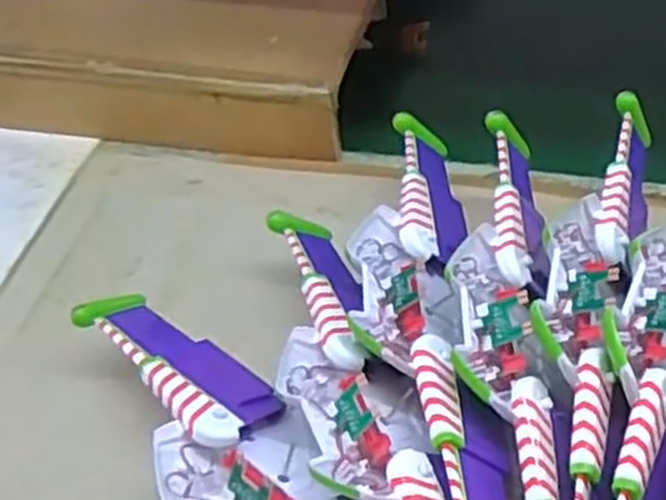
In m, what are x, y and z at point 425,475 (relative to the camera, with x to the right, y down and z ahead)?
(0.041, 0.100, 0.372)

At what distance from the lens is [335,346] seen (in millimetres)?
425

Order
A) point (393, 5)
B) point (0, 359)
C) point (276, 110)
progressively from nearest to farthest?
point (0, 359) → point (276, 110) → point (393, 5)

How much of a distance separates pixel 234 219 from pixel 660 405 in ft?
1.044

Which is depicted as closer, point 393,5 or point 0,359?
point 0,359

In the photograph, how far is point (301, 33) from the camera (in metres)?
0.627

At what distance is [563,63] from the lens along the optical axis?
2.941 feet

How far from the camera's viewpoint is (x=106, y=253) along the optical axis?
58.2cm

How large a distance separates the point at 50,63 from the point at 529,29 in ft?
1.600

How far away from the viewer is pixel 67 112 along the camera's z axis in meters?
0.660

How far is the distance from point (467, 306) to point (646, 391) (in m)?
0.094

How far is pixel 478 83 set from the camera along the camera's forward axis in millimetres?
899

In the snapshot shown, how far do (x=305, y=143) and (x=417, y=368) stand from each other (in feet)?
0.841

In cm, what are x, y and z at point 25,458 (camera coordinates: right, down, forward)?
(-16.2, 11.3, 48.4)

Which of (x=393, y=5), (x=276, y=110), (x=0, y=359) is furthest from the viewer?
(x=393, y=5)

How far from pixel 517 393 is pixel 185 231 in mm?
282

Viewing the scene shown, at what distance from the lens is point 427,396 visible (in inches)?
15.39

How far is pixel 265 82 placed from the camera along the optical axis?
1.939 feet

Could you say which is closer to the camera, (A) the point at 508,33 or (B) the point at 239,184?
(B) the point at 239,184

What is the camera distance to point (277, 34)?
2.059 ft

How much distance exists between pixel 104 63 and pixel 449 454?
0.388 metres

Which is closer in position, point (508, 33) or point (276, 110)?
point (276, 110)

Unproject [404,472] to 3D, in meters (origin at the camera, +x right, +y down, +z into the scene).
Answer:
(0.032, 0.098, 0.372)
